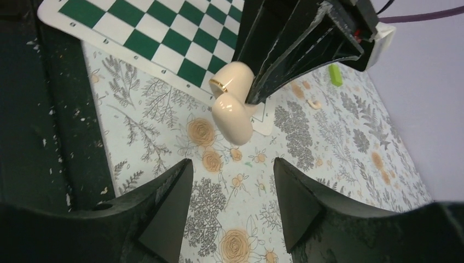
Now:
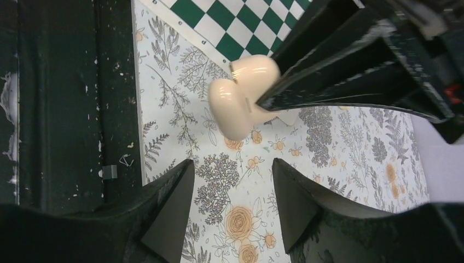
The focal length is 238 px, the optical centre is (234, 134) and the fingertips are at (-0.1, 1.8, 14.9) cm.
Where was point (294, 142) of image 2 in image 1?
[275, 151]
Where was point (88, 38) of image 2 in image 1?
[39, 90]
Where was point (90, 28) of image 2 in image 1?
[40, 79]
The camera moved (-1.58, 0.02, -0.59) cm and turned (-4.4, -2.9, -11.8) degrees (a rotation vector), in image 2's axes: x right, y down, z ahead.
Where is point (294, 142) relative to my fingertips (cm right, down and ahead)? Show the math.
Same point in image 1: (275, 151)
Lens distortion: small
Without the rotation = (275, 151) rotated by (4.4, 2.9, 11.8) degrees = (285, 142)
Parallax in x = 285 - 294 = -9 px, too small to triangulate
Depth by eye ≈ 37.5 cm
Right of the camera = (x - centre x) · depth / focal length = (294 - 234) · 37.5 / 238 = 9.5 cm
Down from the camera = (y - centre y) · depth / focal length = (142 - 134) · 37.5 / 238 = 1.3 cm
Offset = (right, down, depth) - fingertips = (9.5, 1.3, 37.5) - (-0.1, 1.8, 14.9) = (9.6, -0.5, 22.6) cm
If I closed now, would that point be between the fingertips? no
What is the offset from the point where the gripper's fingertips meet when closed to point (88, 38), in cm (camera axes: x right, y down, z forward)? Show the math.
Same point in image 1: (39, 90)
Lens distortion: small
Without the rotation = (39, 90) rotated by (4.4, 2.9, 11.8) degrees = (69, 35)
Parallax in x = 69 - 88 = -19 px
Pixels from centre = 69 - 234 = -165 px
Depth = (focal length · move right - pixels from centre · move ahead) / parallax = (238 · (-1.58) - (-165) · (-0.59)) / (-19) = (-376.04 - 97.35) / (-19) = -473.39 / (-19) = 24.9 cm
Right of the camera ≈ -15.5 cm
Down from the camera ≈ -10.1 cm
Offset = (right, down, depth) - fingertips = (-15.5, -10.1, 24.9) - (-0.1, 1.8, 14.9) = (-15.4, -11.9, 10.0) cm
If I closed now, would that point be between the fingertips? no
